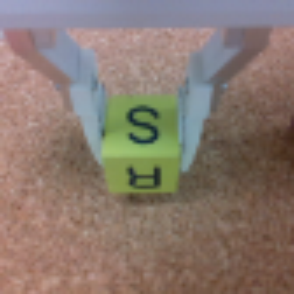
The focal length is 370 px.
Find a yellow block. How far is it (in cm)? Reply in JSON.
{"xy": [141, 152], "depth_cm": 16.8}
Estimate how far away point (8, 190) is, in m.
0.202
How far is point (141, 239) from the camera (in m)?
0.182
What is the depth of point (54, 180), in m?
0.205
